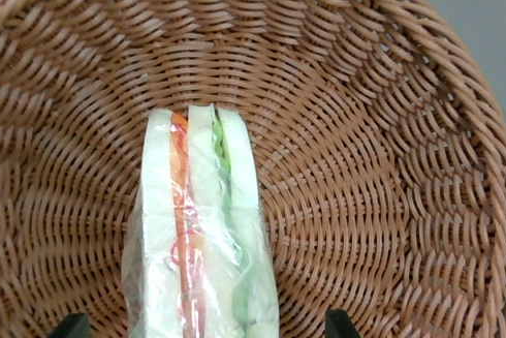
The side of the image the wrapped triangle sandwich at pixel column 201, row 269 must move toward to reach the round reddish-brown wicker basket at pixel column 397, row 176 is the right.
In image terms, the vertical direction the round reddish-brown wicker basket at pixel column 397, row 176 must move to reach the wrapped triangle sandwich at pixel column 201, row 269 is down.
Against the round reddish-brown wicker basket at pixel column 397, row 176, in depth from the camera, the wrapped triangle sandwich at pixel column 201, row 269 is closer.
